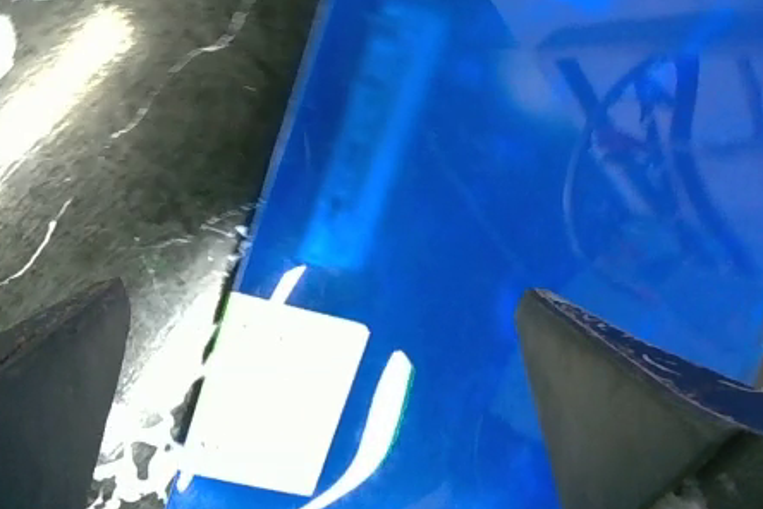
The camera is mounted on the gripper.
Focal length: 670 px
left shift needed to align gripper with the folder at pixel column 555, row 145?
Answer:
no
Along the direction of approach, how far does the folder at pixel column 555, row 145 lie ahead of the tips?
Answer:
about 12 cm
